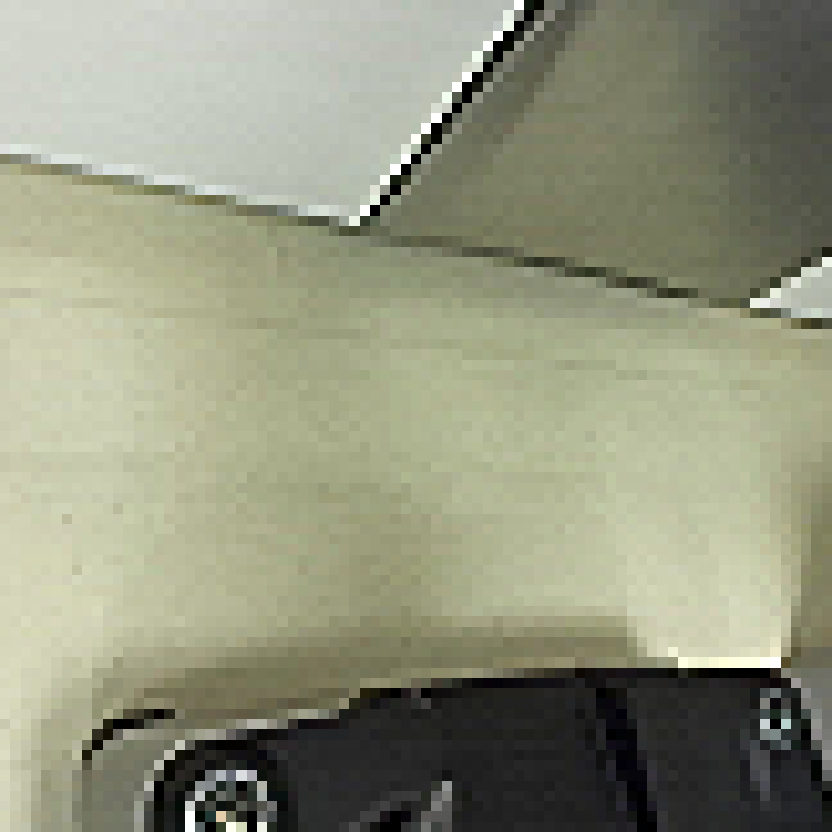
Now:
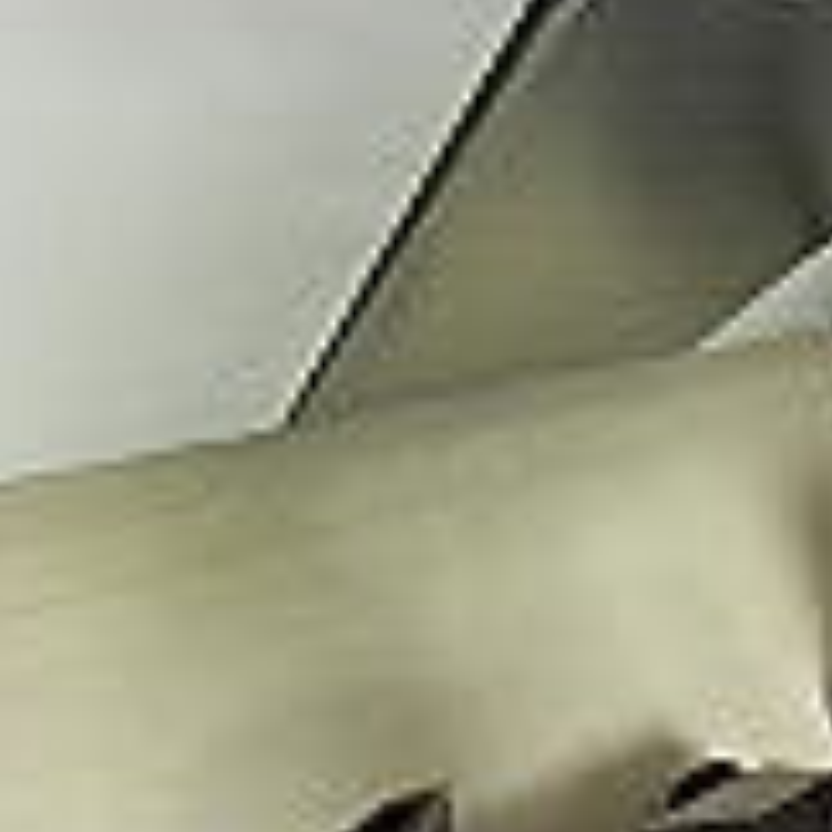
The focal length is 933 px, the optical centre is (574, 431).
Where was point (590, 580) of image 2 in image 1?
[595, 472]
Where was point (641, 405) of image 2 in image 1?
[688, 343]
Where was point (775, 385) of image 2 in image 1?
[819, 373]
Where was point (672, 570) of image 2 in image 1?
[673, 492]
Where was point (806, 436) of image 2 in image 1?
out of view
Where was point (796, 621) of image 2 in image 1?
[775, 582]
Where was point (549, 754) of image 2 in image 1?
[512, 603]
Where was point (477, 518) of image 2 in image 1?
[509, 380]
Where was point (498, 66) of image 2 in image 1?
out of view
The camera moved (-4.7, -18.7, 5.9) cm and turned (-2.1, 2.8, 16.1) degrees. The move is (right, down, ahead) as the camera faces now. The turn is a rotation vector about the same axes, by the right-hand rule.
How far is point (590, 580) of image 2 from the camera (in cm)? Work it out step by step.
Same point in image 1: (595, 472)
Lens distortion: small
With the camera's turn undone = (595, 472) rotated by (2.1, -2.8, -16.1) degrees = (556, 437)
Shift in y = 437 - 580 = -143 px
Pixels from centre = 437 - 431 = 6 px
Depth = (focal length * move down - pixels from centre * move ahead) / shift = (933 * (-18.7) - 6 * 5.9) / (-143) = (-17447.1 - 35.4) / (-143) = -17482.5 / (-143) = 122.3 cm
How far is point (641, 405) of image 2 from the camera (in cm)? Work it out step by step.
Same point in image 1: (688, 343)
Lens distortion: small
With the camera's turn undone = (688, 343) rotated by (2.1, -2.8, -16.1) degrees = (609, 287)
Shift in y = 287 - 405 = -118 px
Pixels from centre = 287 - 431 = -144 px
Depth = (focal length * move down - pixels from centre * move ahead) / shift = (933 * (-18.7) - (-144) * 5.9) / (-118) = (-17447.1 - (-849.6)) / (-118) = -16597.5 / (-118) = 140.7 cm
